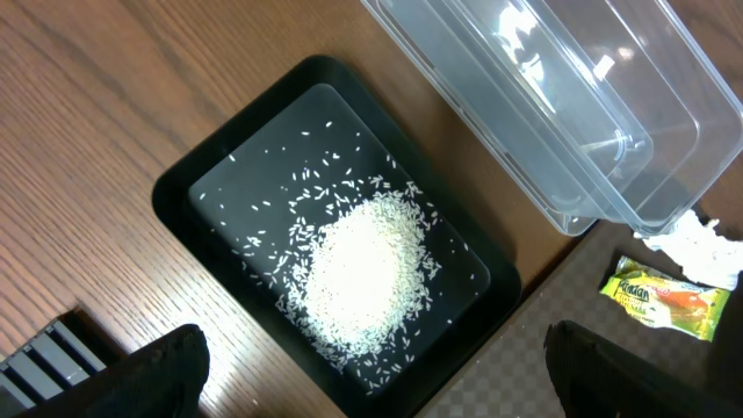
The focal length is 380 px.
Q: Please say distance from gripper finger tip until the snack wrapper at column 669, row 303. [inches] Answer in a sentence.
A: The straight-line distance between the gripper tips and the snack wrapper at column 669, row 303 is 16.4 inches.
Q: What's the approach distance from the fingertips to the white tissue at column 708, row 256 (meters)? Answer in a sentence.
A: The remaining forward travel before the fingers are even with the white tissue at column 708, row 256 is 0.252 meters.
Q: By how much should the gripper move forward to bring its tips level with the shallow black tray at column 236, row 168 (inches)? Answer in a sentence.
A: The remaining forward travel before the fingers are even with the shallow black tray at column 236, row 168 is 9.3 inches.
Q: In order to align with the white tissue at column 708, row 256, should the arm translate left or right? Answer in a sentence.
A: With respect to the fingers, the white tissue at column 708, row 256 is located on the right.
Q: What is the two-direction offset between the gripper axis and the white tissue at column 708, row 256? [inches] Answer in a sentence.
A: The in-plane displacement from the gripper axis to the white tissue at column 708, row 256 amounts to 13.5 inches to the right and 5.4 inches down.
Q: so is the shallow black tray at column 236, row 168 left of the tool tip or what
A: yep
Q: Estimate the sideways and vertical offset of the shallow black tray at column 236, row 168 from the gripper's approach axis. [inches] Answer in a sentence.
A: The alignment correction needed for the shallow black tray at column 236, row 168 in the end effector's frame is 4.7 inches to the left and 1.5 inches down.
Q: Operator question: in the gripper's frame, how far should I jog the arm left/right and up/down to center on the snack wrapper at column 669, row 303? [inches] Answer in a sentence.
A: In the tool frame, pointing the fingers straight at the snack wrapper at column 669, row 303 calls for a shift of 11.8 inches to the right and 7.1 inches down.
